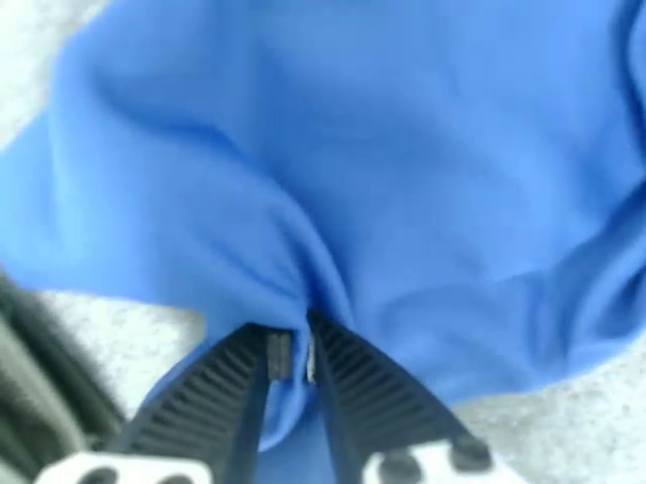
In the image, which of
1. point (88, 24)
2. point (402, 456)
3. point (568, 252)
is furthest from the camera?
point (568, 252)

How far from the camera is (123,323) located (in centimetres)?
14.7

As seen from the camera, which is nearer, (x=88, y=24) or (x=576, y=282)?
(x=88, y=24)

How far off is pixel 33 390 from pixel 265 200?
0.312ft

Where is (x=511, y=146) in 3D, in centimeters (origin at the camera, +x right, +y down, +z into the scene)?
(5.0, -2.5, 12.0)

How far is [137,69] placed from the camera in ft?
0.349

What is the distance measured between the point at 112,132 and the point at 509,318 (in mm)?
119

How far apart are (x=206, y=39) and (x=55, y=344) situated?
0.106 m

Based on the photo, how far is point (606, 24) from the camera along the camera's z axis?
11.0 cm

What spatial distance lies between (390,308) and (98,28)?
0.103m

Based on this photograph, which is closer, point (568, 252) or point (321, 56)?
point (321, 56)

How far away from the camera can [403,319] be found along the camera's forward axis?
13.5 cm

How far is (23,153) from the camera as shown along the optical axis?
117 millimetres

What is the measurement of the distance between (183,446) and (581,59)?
125mm

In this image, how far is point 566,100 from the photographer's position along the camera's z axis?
117 millimetres

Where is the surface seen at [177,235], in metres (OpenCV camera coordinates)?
(-0.037, -0.002, 0.117)

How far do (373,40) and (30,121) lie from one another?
9.2 centimetres

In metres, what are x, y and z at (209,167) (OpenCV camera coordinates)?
(-0.028, -0.019, 0.114)

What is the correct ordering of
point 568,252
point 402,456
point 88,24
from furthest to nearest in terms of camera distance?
point 568,252 → point 88,24 → point 402,456

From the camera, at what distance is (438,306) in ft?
0.442

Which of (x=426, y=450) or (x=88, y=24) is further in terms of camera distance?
(x=88, y=24)

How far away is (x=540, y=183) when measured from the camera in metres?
0.124

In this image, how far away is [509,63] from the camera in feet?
0.371
